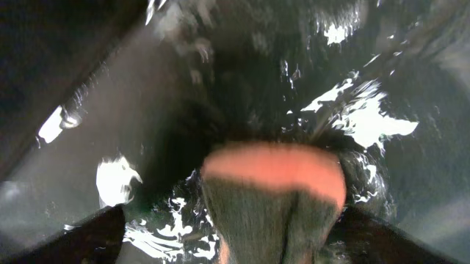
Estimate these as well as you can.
Horizontally, the sponge located at (x=272, y=172) is offset from the gripper to the right.
The distance from the fingertips to the black tray located at (x=87, y=94) is 0.07m.
The z-distance from the camera to the sponge located at (x=272, y=172) is 0.08m.
